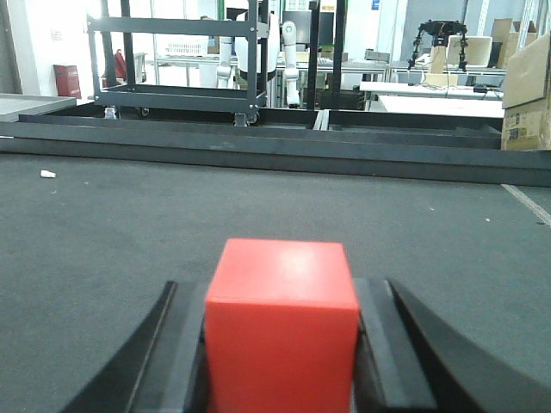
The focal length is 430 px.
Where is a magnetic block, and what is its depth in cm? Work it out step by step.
Position in the image: (283, 327)
Edges: (204, 325), (358, 325)
Size in pixels = 358 - 204 = 154 px
Physical size ≈ 3.1 cm
Distance = focal length * physical size / size in pixels = 430 * 3.1 / 154 = 8.7 cm
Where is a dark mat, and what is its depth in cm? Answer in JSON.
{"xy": [130, 233], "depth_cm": 67.9}
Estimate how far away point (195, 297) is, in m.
0.10
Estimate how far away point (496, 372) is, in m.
0.07
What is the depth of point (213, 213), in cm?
76.0
